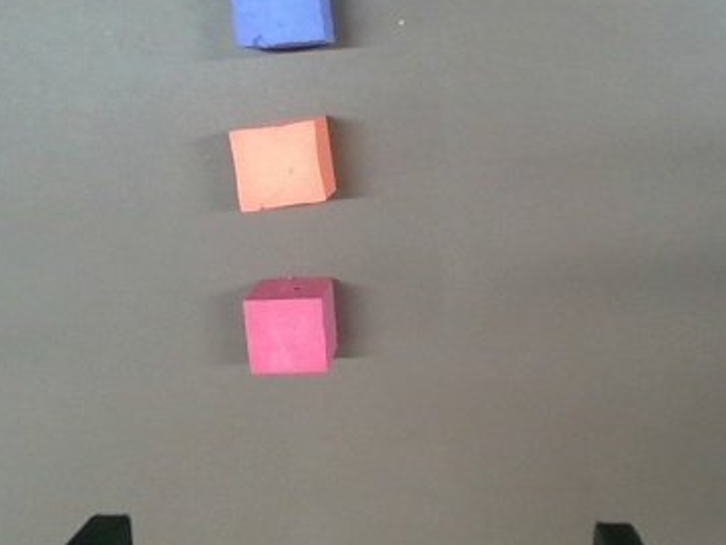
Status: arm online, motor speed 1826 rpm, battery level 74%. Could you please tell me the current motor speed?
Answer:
The motor speed is 1826 rpm.
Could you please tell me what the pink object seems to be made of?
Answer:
Possibly foam
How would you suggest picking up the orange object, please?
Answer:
Grip it gently by opposite sides
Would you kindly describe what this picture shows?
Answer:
Three cube-like blocks, one blue, one orange and one pink, sit in a rough column on a plain grey surface, with two dark gripper tips at the bottom edge.
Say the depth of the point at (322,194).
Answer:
57cm.
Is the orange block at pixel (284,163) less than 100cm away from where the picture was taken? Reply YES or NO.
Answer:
YES.
